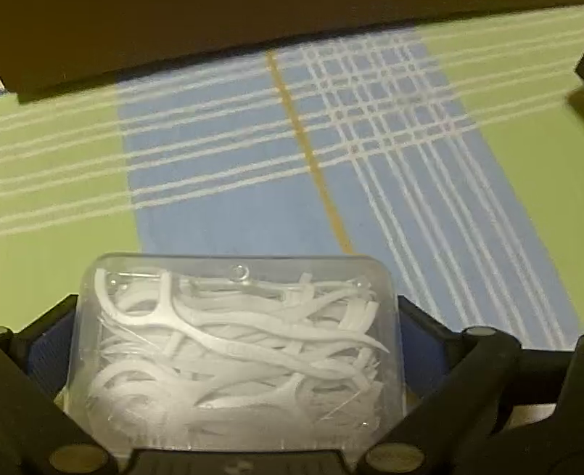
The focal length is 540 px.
Query: Could you estimate how far the spot at (437,27) is from the camera?
Result: The range from the camera to the spot at (437,27) is 0.246 meters.
Query: Let me know the depth of the spot at (114,6).
Result: The z-distance from the camera to the spot at (114,6) is 0.182 meters.
Query: Find the distance between the spot at (83,221) and the camera.
Result: From the viewpoint of this photo, the spot at (83,221) is 0.189 meters away.
